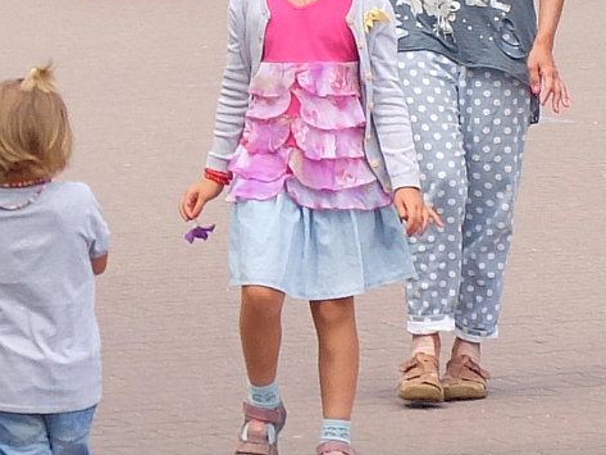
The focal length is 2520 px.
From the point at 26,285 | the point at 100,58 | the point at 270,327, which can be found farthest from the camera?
the point at 100,58

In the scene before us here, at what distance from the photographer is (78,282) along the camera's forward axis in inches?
182

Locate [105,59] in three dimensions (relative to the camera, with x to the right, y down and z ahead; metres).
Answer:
(-1.03, -0.87, 13.10)

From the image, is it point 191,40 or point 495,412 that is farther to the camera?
point 191,40

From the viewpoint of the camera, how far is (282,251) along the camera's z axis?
551cm

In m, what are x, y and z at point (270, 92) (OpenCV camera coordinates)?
(-0.07, -0.30, 5.56)

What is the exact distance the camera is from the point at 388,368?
22.3 ft

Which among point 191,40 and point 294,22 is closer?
point 294,22

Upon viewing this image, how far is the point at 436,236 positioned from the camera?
635 centimetres

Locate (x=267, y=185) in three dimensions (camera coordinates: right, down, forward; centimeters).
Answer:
(-8, -9, 555)

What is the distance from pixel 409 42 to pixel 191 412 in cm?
108

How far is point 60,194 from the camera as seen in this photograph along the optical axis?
4600 millimetres

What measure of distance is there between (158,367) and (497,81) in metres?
1.19

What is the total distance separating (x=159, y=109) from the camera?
11.4m

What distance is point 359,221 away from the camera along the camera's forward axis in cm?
560

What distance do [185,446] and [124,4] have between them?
10.2 m

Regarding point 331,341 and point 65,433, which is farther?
point 331,341

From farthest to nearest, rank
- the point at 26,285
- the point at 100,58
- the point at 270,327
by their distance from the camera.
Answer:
the point at 100,58
the point at 270,327
the point at 26,285

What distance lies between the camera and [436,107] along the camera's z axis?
6.30m

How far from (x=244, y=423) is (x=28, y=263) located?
132cm

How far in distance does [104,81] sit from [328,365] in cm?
684

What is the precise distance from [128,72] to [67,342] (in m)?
8.09

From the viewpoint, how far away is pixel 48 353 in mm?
4575
